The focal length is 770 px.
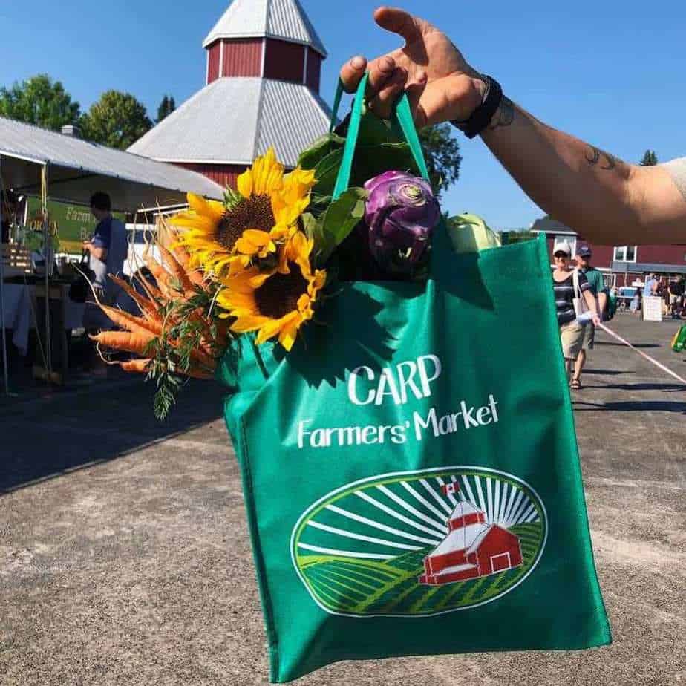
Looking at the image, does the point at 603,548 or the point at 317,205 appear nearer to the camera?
the point at 317,205

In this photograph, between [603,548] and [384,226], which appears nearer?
[384,226]

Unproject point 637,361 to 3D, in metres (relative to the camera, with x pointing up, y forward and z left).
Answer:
(-0.33, 13.51, -5.18)

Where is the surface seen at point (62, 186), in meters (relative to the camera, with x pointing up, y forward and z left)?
(3.02, 14.85, 5.42)

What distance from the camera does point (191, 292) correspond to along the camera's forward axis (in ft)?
4.14

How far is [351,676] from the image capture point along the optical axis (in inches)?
109

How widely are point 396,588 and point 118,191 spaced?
1569cm

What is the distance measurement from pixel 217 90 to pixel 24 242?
2834 centimetres

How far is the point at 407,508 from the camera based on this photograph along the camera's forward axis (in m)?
1.14

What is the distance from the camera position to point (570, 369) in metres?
9.32

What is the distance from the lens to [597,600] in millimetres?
1300

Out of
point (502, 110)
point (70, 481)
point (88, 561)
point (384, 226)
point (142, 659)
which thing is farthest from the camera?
point (70, 481)

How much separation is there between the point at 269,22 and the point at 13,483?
35.5 metres

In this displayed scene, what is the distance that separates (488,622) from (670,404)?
341 inches

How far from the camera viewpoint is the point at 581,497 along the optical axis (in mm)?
1262

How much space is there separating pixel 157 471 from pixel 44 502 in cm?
89

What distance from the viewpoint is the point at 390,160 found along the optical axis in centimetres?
126

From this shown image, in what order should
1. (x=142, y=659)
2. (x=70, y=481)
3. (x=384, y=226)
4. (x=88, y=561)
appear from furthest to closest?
1. (x=70, y=481)
2. (x=88, y=561)
3. (x=142, y=659)
4. (x=384, y=226)

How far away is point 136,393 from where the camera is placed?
838 centimetres

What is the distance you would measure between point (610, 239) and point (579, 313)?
7126 millimetres

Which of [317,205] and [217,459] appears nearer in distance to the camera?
[317,205]

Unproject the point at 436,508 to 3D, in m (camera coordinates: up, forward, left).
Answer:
(-0.25, 1.15, -0.14)

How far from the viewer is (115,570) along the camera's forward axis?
3582 millimetres
